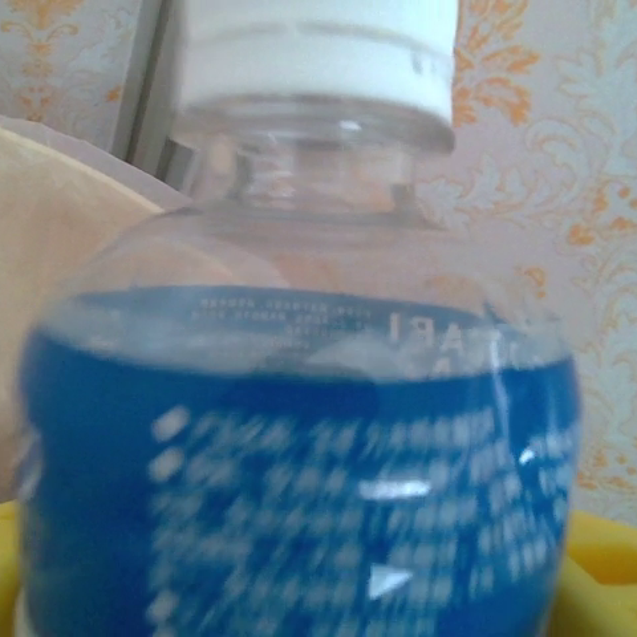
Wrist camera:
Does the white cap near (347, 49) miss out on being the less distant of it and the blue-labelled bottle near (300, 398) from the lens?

yes

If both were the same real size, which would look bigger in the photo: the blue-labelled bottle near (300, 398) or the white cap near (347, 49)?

the blue-labelled bottle

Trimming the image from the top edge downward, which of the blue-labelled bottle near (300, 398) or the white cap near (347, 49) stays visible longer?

the blue-labelled bottle

